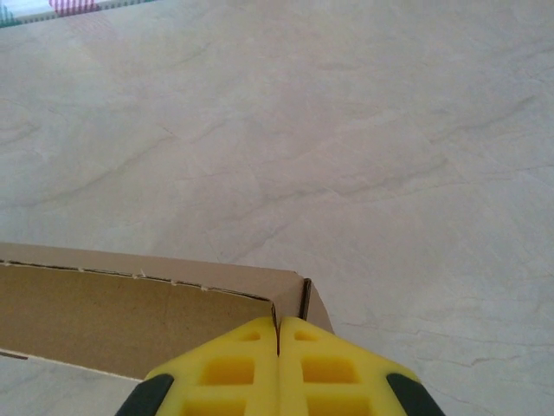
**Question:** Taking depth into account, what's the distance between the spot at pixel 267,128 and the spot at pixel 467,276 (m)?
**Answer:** 0.217 metres

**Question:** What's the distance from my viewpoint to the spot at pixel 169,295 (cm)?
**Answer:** 11.7 centimetres

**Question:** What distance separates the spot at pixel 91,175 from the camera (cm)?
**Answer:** 36.8 centimetres

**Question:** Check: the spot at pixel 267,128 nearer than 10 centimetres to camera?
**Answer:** no

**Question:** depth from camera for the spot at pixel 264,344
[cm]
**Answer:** 7.6 centimetres

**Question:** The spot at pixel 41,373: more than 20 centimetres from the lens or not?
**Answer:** yes

